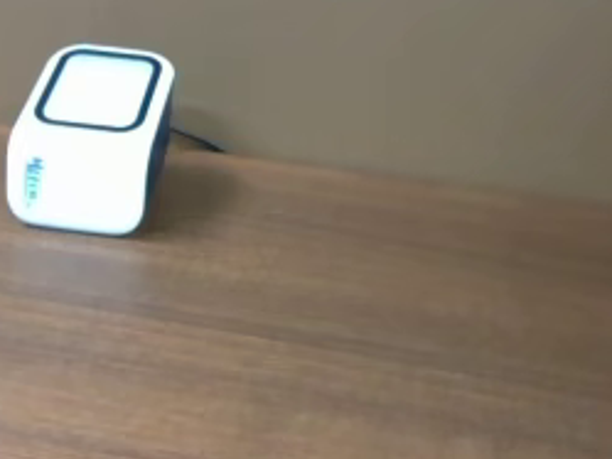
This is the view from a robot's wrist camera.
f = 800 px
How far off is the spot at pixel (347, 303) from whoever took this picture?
about 47.0 cm
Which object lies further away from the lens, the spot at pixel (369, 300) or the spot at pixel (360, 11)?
the spot at pixel (360, 11)
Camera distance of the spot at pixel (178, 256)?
about 49.4 cm
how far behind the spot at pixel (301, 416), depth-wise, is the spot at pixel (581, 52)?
about 19.9 cm
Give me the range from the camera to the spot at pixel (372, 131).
about 62.2 cm
